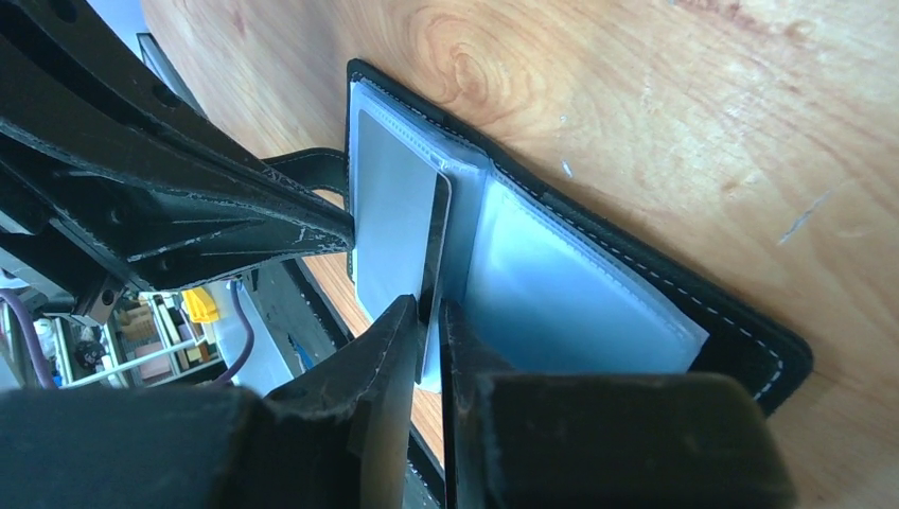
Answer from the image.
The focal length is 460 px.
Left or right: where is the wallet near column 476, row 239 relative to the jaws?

Right.

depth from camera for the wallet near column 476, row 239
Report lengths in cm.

~12.7 centimeters.

